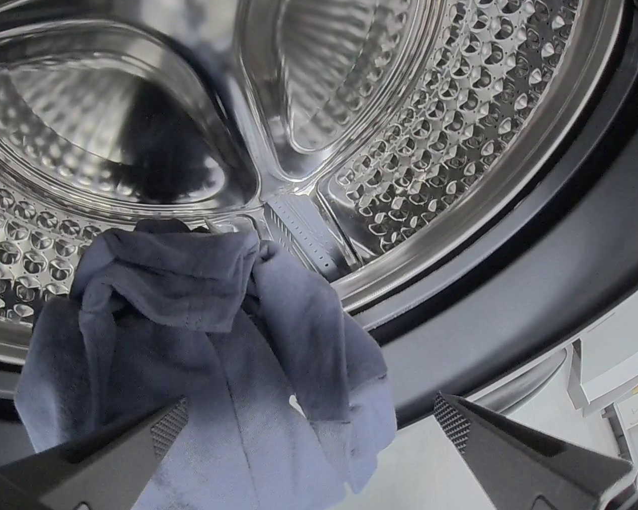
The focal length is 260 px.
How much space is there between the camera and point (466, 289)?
5.13 inches

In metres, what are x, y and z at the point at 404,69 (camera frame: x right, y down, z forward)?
(0.102, -0.219, 0.264)

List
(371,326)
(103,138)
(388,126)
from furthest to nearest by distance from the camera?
1. (388,126)
2. (103,138)
3. (371,326)

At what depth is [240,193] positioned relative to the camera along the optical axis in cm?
32.9

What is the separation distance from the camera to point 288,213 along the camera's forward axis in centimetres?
32.3

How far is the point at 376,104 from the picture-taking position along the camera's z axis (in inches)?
12.01

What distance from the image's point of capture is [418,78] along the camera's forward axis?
0.26 meters

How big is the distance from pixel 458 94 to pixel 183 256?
0.28 metres

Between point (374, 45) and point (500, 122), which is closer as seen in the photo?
point (500, 122)

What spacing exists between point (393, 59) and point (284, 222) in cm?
23.9

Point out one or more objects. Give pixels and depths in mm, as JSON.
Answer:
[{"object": "drum", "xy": [427, 86], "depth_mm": 249}]

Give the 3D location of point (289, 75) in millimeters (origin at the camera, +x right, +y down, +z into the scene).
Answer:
(-29, -193, 247)

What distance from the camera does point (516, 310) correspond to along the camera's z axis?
0.363 feet

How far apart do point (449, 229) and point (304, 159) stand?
244 millimetres

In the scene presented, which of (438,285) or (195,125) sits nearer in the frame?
(438,285)

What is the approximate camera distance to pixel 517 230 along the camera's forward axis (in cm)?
11.3

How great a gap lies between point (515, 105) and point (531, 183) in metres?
0.13

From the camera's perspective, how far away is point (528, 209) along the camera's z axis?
4.33 inches
